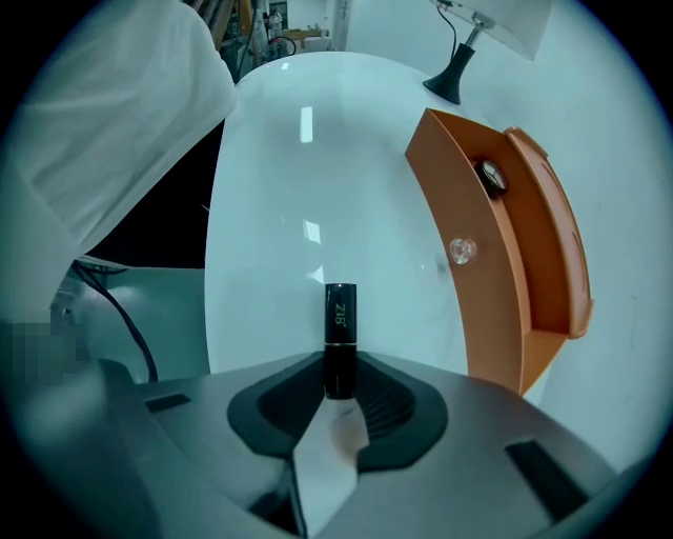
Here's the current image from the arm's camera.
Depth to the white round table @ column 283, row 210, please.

0.123 metres.

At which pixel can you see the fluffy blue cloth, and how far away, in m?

The camera can't see the fluffy blue cloth from here.

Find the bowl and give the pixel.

This image doesn't seem to have a bowl in it.

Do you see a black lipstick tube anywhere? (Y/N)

Y

